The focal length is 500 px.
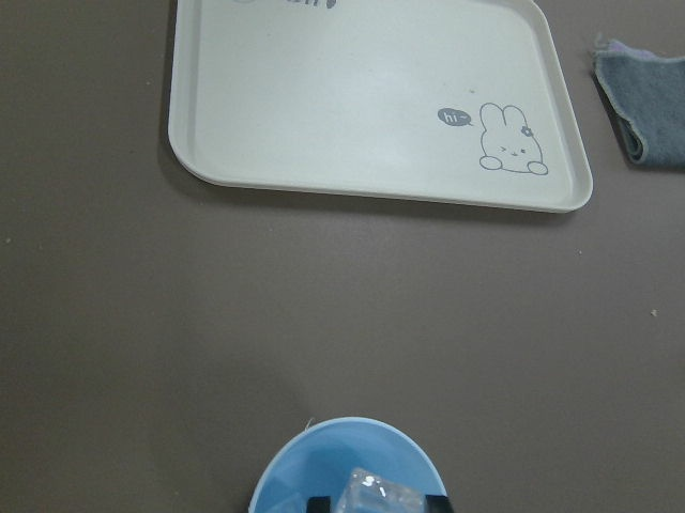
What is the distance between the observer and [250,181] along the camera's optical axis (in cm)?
30.1

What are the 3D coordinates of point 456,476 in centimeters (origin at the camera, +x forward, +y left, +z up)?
(27.9, -6.4, -12.2)

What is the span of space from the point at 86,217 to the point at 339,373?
0.166 metres

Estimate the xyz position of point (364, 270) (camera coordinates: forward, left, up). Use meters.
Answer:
(0.311, -0.013, -0.007)

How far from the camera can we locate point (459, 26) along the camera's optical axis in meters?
0.419

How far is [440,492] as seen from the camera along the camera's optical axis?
19.1 cm

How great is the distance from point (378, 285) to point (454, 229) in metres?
0.073

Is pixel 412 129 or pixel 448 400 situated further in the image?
pixel 412 129

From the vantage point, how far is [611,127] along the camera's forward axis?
42.8 centimetres

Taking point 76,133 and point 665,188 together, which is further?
point 665,188

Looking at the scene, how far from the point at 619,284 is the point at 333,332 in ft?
0.731

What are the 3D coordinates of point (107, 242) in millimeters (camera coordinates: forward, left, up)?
(273, 129, 10)

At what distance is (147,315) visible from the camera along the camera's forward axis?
0.265m

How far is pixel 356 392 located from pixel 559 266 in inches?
7.04

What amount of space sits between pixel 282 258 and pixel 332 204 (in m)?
0.051

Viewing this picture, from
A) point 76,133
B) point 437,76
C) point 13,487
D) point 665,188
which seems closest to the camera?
point 13,487

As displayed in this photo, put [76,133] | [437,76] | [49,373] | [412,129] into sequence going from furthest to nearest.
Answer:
1. [437,76]
2. [412,129]
3. [76,133]
4. [49,373]

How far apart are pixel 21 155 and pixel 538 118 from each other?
367mm

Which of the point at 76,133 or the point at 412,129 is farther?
the point at 412,129

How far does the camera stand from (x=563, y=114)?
16.26 inches

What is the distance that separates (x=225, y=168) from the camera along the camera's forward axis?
0.309 meters

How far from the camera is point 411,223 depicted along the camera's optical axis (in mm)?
333

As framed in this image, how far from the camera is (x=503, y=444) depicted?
29.4 cm
